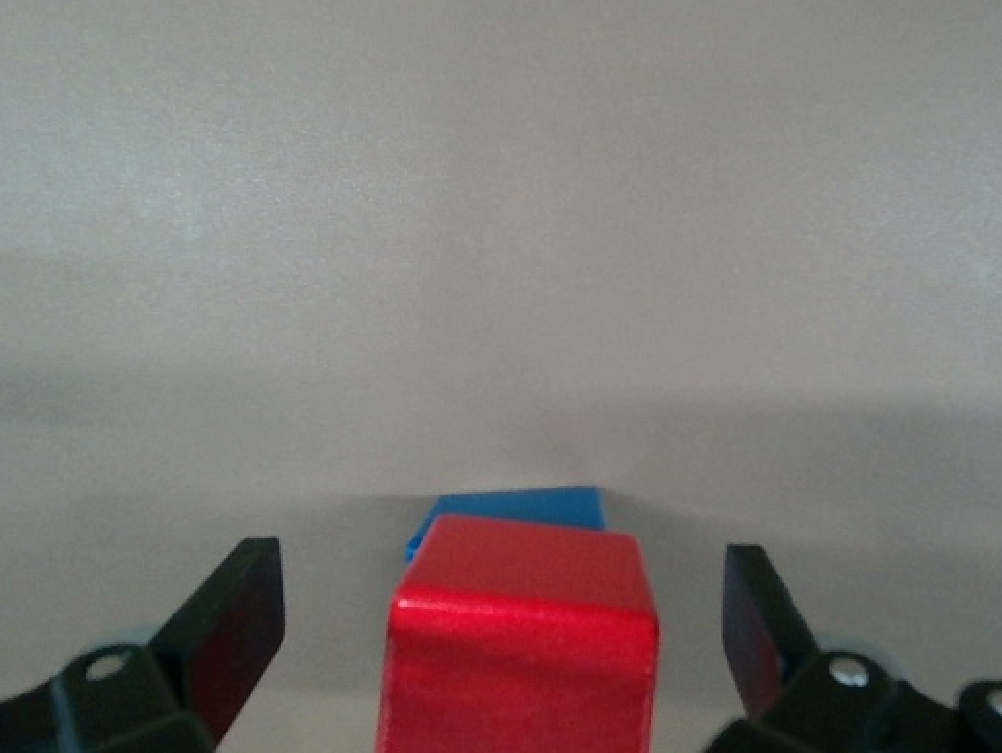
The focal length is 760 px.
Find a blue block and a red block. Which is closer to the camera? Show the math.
Blue block: at (576, 508), depth ≈ 21.9 cm
Red block: at (523, 627), depth ≈ 14.3 cm
Depths: 14.3 < 21.9
Closer to the camera: red block
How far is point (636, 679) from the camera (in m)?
0.142
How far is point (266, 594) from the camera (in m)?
0.141
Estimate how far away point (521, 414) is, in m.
0.234
